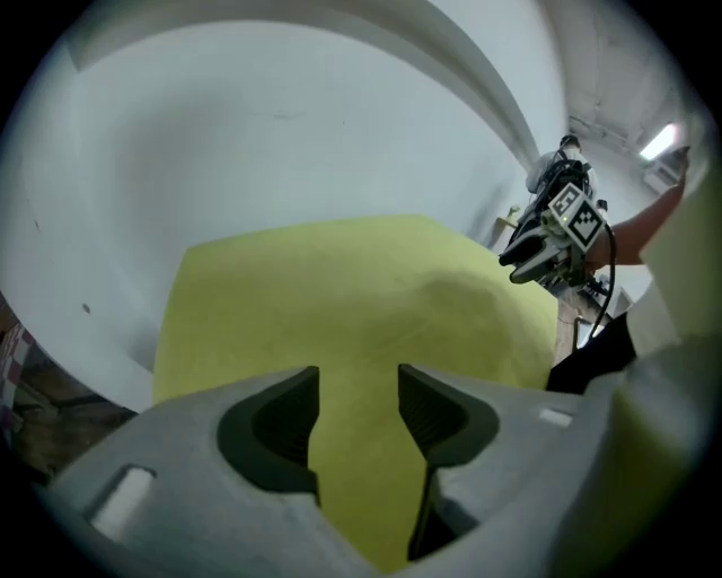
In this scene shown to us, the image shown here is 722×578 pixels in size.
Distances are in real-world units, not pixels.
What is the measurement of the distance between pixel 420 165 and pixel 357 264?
2.002 feet

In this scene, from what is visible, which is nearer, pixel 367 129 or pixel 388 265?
pixel 388 265

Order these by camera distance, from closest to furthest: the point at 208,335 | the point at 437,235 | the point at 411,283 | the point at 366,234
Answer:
1. the point at 208,335
2. the point at 411,283
3. the point at 366,234
4. the point at 437,235

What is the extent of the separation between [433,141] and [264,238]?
0.759m

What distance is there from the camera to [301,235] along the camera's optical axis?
14.83 inches

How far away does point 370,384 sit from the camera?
6.34 inches

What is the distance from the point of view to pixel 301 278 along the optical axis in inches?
10.45

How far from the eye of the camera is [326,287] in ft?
0.849

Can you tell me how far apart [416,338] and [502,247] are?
2.295m

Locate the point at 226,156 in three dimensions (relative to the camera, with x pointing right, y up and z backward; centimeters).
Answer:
(-33.8, 32.7, -29.8)

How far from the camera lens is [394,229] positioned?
18.91 inches

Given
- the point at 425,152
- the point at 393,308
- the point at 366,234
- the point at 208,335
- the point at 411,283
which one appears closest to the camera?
the point at 208,335

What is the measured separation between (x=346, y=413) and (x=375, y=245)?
0.331 metres

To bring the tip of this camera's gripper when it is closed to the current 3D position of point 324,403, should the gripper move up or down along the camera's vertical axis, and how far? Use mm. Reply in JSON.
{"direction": "down", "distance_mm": 56}

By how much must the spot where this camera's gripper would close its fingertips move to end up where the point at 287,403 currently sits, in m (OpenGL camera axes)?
(-0.038, 0.005, 0.052)

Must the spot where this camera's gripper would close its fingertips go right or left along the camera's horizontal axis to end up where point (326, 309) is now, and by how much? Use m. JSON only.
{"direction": "left", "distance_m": 0.054}

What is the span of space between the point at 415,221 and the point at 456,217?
0.592 meters

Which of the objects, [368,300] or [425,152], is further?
[425,152]

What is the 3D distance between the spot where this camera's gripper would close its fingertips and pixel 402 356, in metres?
0.096

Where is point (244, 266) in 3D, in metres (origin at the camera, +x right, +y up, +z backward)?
(-0.204, 0.034, -0.265)

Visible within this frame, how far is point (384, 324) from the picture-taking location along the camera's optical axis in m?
0.222

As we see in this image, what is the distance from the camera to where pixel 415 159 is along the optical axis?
0.581 meters

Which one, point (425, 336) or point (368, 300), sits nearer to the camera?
point (425, 336)

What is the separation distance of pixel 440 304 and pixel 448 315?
2.4 cm

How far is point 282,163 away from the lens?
15.18 inches

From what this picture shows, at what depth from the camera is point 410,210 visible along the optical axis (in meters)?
0.726

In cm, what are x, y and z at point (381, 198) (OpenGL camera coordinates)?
(8.3, 34.2, -61.5)
